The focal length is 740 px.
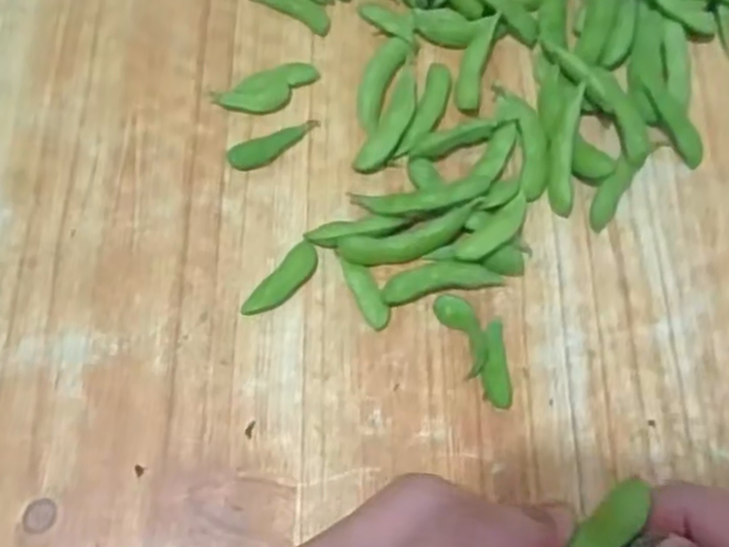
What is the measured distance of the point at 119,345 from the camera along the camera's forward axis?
0.980 feet

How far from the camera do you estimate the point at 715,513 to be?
191mm

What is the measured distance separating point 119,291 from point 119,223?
0.032m

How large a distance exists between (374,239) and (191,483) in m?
0.121

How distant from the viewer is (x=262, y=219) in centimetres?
32.2

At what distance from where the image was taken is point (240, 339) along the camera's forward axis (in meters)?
0.301

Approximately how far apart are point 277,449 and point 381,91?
168 mm

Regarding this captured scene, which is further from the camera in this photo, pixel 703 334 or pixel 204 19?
pixel 204 19

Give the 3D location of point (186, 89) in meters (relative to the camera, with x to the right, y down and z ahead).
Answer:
(-0.085, -0.086, 0.349)

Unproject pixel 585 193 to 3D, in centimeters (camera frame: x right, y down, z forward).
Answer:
(9.4, -3.3, 32.8)

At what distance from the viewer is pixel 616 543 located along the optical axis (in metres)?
0.192

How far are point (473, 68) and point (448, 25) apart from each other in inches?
1.04

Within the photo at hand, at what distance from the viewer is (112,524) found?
0.270 m

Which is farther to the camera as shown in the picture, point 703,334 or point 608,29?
point 608,29

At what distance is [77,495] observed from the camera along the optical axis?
0.274m

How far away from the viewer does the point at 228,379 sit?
0.294 metres

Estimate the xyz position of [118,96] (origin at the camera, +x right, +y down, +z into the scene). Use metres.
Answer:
(-0.117, -0.082, 0.347)

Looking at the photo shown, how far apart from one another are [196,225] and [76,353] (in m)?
0.074

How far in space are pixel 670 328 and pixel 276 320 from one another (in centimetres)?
15.9

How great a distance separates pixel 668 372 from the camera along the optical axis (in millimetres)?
298
